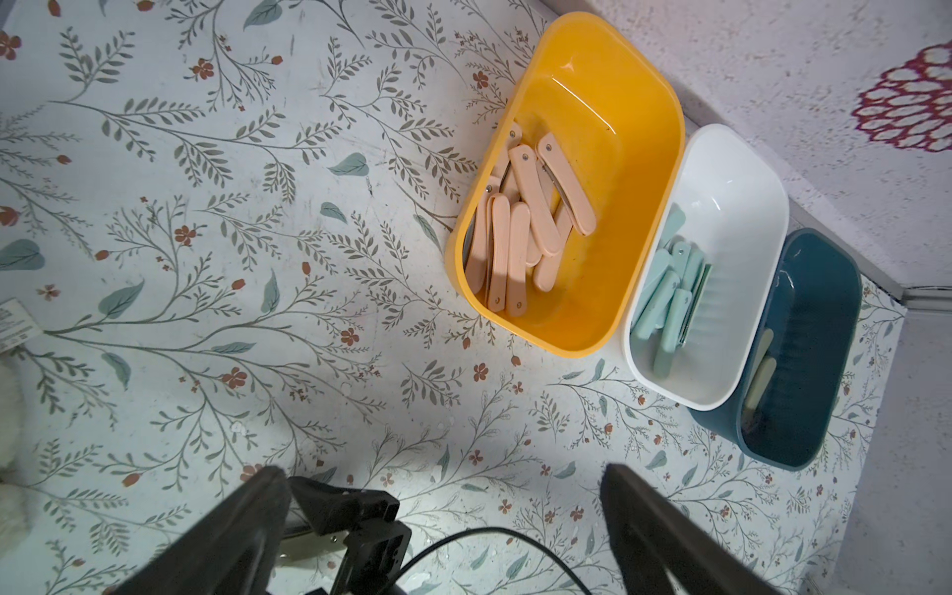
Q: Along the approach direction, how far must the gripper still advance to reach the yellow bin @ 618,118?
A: Approx. 31.0cm.
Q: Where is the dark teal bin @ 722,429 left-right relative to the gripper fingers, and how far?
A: It comes to 29.4cm to the right.
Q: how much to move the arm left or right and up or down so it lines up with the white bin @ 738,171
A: It needs 30.1cm to the right and 3.9cm up.
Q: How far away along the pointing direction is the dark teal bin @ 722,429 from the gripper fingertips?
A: The dark teal bin @ 722,429: 20.0cm.
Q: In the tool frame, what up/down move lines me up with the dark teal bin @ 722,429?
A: Shift 19.8cm down.
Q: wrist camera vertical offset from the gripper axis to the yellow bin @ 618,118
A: I'd say 8.6cm up.
